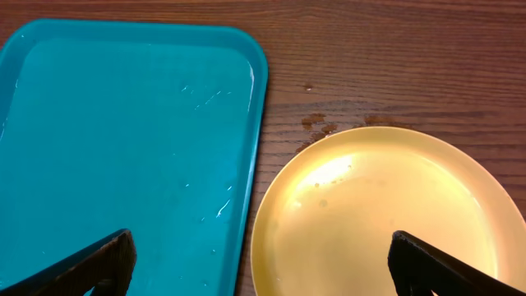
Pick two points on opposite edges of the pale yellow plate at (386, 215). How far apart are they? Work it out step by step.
Real size ≈ 17.6 cm
Opposite edges: (258, 211), (519, 211)
Apparent size = 519 − 258 = 261 px
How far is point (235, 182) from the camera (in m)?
0.237
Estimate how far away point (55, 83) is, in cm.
29.2
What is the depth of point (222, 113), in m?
0.251
